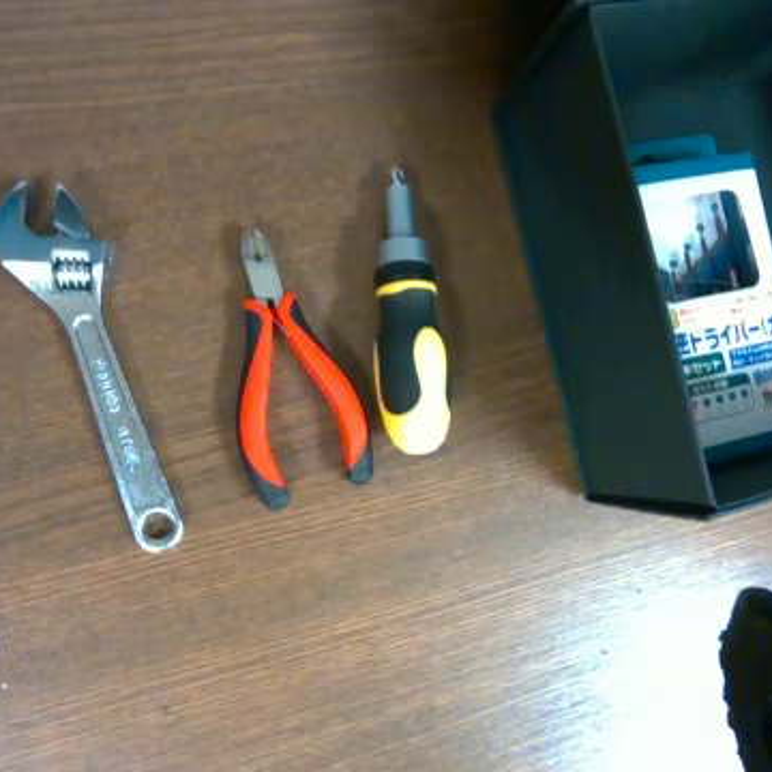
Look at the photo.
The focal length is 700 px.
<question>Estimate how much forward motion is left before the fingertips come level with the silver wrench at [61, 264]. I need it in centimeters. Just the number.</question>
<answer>18.4</answer>
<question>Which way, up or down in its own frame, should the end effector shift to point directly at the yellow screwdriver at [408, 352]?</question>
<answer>down</answer>
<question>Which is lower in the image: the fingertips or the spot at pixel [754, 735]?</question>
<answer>The spot at pixel [754, 735].</answer>
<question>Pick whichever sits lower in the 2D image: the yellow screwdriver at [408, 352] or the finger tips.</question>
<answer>The finger tips.</answer>
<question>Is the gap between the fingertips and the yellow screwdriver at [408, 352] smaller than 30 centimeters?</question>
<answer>Yes.</answer>
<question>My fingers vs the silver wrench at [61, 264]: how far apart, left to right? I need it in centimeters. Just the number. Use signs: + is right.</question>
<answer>-11.8</answer>
